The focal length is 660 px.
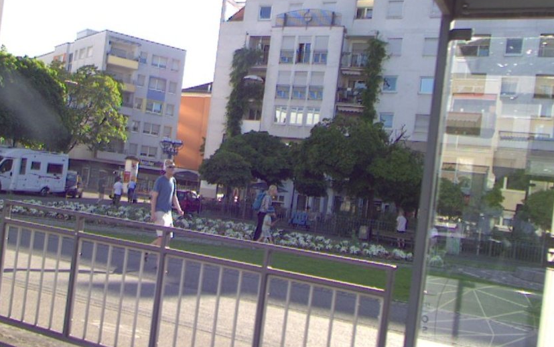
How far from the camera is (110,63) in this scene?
7716 cm

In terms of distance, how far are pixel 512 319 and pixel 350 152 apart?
62.6ft

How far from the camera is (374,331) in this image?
8.83 m

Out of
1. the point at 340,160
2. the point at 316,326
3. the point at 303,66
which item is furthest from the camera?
the point at 303,66

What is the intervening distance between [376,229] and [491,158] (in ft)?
67.5

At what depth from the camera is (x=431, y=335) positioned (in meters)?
9.25

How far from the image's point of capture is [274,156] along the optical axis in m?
42.1

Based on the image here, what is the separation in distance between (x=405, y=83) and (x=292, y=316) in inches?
1813

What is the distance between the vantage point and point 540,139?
55.2 m

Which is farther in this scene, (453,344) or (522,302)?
(522,302)

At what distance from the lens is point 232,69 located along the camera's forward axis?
58214 millimetres

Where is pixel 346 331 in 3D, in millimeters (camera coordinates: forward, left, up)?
(8329, -827, -1875)

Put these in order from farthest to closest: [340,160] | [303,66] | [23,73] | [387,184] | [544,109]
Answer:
[303,66] > [544,109] > [23,73] > [387,184] > [340,160]

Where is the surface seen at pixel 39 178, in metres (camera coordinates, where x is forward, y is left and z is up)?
(37.51, 14.00, -0.24)

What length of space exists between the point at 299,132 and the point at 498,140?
48.1 ft

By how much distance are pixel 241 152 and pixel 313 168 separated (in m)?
11.0

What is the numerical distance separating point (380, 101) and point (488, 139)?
829 cm

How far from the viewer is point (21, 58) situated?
40.8 meters

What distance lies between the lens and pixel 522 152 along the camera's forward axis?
49803 millimetres

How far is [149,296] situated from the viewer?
861 centimetres

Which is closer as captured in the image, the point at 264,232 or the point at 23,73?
the point at 264,232

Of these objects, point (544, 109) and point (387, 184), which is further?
point (544, 109)

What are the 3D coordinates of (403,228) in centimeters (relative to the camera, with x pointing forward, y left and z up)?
(3127, -561, -242)
